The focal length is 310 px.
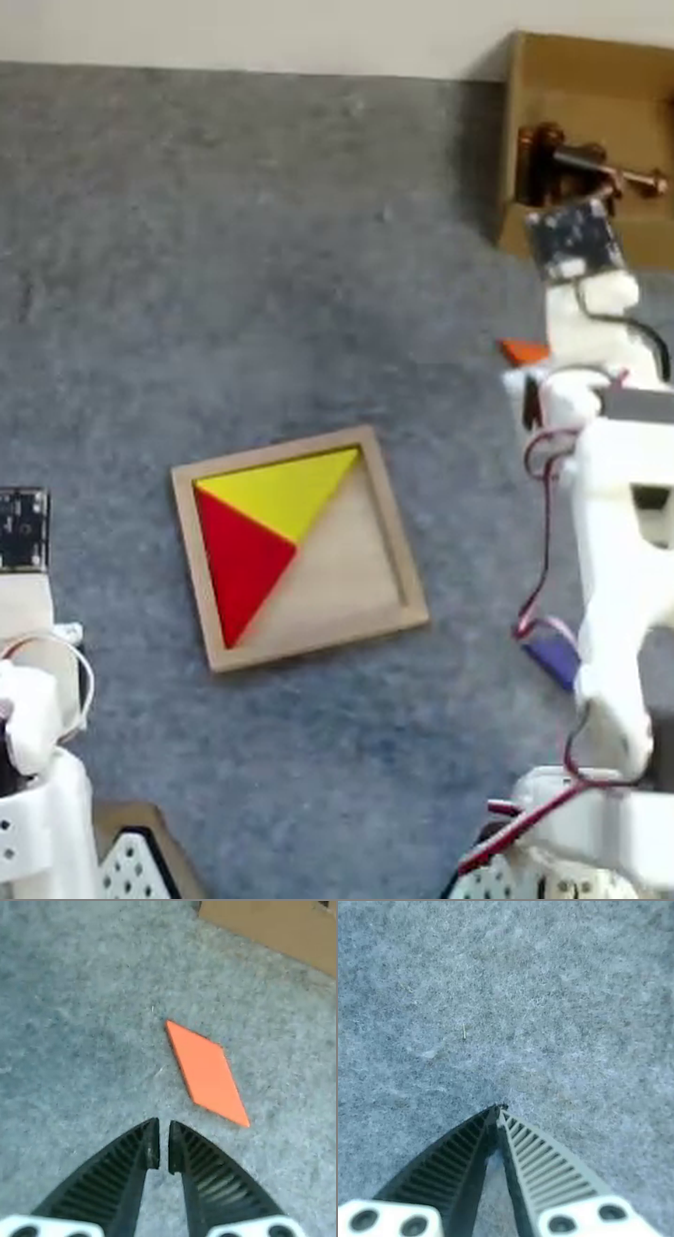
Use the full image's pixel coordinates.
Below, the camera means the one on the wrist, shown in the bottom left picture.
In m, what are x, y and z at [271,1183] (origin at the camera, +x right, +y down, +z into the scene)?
(0.059, 0.065, 0.178)

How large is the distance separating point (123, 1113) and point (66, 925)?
0.381ft

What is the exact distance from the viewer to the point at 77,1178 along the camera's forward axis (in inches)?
3.55

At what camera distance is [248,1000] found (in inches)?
7.65

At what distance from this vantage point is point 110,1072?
178 millimetres

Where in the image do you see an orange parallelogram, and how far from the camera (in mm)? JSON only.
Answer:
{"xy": [207, 1072], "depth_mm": 178}

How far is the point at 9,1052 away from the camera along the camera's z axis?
175 mm

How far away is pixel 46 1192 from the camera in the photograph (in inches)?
6.53

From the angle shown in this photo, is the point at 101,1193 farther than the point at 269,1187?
No

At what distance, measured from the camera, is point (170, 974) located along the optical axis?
192 millimetres

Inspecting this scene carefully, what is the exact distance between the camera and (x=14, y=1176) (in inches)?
6.50

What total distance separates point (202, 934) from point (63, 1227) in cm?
17.9

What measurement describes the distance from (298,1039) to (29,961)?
16.6cm

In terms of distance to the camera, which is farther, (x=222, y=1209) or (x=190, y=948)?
(x=190, y=948)

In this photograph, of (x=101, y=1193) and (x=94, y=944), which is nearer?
(x=101, y=1193)

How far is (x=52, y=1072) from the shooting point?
0.175 meters

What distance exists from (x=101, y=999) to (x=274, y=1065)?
0.110 meters

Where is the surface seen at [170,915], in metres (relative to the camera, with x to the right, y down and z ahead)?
(0.002, -0.096, 0.198)
